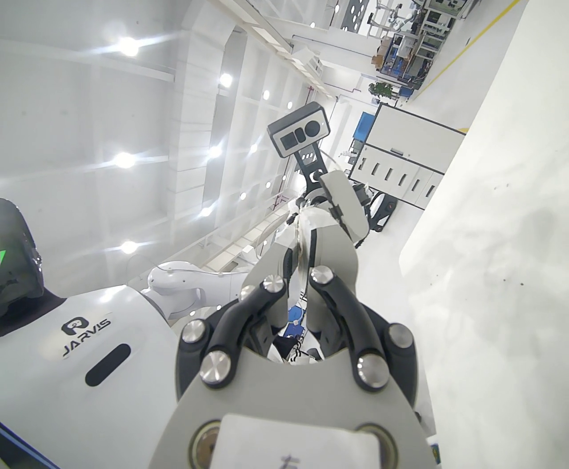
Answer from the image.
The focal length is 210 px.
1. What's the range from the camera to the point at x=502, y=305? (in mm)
That's 208 mm.
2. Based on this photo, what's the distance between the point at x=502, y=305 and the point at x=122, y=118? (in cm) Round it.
378 cm or so.
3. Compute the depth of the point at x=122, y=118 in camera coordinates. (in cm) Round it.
About 267 cm from the camera.
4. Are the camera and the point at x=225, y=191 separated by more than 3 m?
Yes.
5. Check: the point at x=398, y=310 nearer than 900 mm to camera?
No.
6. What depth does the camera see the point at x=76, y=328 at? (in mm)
The depth is 295 mm.
